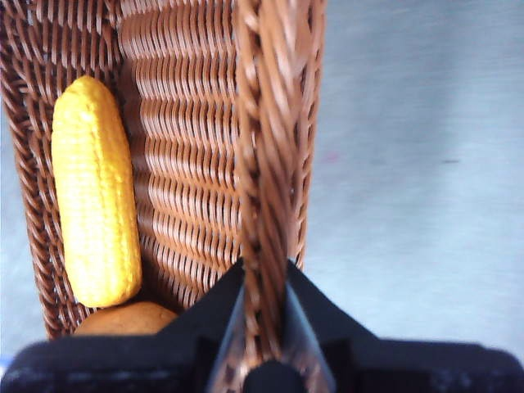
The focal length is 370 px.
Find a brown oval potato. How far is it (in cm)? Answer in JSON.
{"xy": [142, 317], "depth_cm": 21.5}
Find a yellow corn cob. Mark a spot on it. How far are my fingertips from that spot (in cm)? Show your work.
Where the fingertips would meet: pixel (268, 266), depth ≈ 13.4 cm
Yellow corn cob: pixel (90, 147), depth ≈ 20.9 cm
Forward = object depth − fingertip depth = 20.9 − 13.4 = 7.5 cm
Right of the fingertips ≈ -10.0 cm
Down from the fingertips ≈ -5.3 cm
Total distance = √(forward² + right² + down²) = √(7.5² + (-10.0)² + (-5.3)²) = 13.6 cm
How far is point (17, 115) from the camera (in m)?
0.224
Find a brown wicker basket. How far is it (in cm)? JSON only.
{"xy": [193, 69], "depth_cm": 19.0}
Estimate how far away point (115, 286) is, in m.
0.221
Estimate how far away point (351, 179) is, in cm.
31.2
